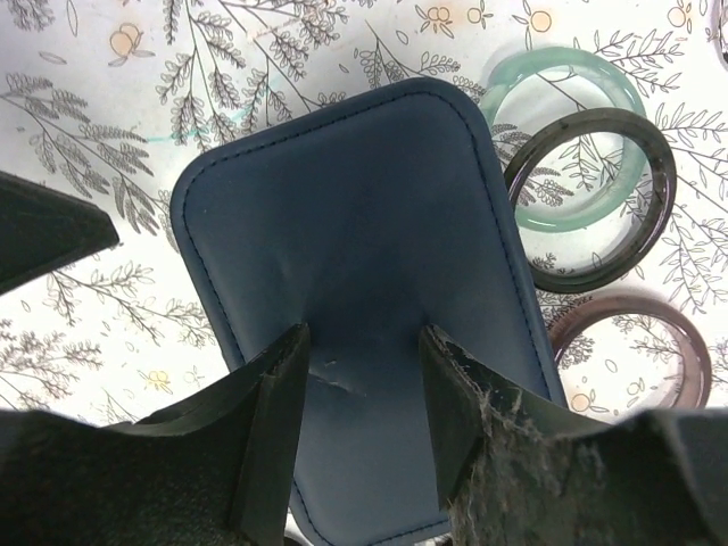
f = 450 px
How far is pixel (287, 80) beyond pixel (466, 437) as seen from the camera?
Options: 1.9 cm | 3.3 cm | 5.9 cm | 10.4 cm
10.4 cm
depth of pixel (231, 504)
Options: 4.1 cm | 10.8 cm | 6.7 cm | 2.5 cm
6.7 cm
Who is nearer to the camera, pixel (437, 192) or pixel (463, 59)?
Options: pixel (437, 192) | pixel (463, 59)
pixel (437, 192)
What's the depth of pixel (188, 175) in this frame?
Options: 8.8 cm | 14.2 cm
14.2 cm
